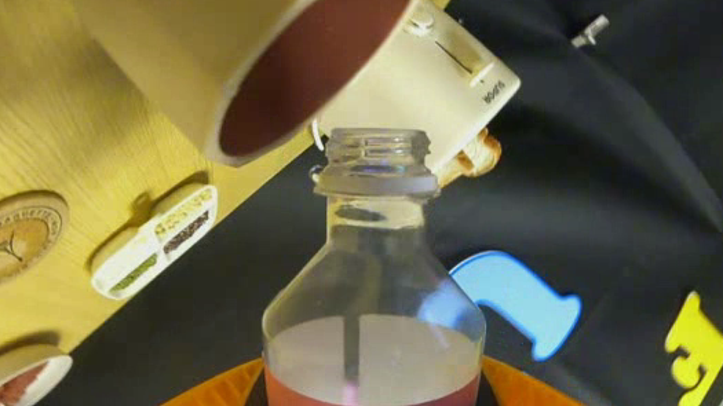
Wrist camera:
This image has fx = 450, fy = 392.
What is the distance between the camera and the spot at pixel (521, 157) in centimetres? Roughly 88.5 cm from the viewpoint.
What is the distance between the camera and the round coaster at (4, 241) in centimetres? Roughly 19.0 cm from the viewpoint.
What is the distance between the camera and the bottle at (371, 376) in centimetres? Roughly 10.0 cm from the viewpoint.
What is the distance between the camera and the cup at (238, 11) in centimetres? Roughly 8.0 cm from the viewpoint.
